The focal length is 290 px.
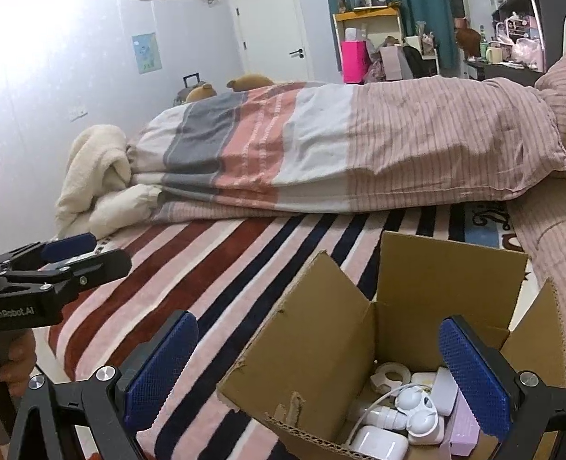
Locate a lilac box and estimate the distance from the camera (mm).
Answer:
(465, 428), 170 mm

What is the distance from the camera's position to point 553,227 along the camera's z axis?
0.308m

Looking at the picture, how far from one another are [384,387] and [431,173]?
0.371 metres

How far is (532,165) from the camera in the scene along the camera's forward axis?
31.5 cm

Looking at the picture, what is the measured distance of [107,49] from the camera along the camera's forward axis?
178.0 centimetres

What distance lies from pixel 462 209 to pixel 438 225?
87 mm

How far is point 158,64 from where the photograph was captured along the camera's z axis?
7.451ft

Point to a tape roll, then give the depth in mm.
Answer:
(387, 375), 273 mm

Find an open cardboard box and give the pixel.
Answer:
[315,361]

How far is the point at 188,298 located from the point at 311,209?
0.997 feet

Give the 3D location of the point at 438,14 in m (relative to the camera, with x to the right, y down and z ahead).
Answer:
(1.330, -1.974, 1.756)

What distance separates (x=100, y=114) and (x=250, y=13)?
214.9 cm

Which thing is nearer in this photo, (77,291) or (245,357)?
(77,291)

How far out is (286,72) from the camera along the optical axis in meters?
3.011

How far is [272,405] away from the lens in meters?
0.170

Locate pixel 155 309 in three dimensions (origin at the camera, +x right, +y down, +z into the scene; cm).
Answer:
(-23.5, 14.2, 47.5)

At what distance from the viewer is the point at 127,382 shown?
0.214 feet

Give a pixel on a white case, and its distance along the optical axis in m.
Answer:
[378, 442], 0.207 m

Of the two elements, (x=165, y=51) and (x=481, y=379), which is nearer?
(x=481, y=379)

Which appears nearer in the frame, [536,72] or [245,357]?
[245,357]

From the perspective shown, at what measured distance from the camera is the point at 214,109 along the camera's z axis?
76.9 centimetres
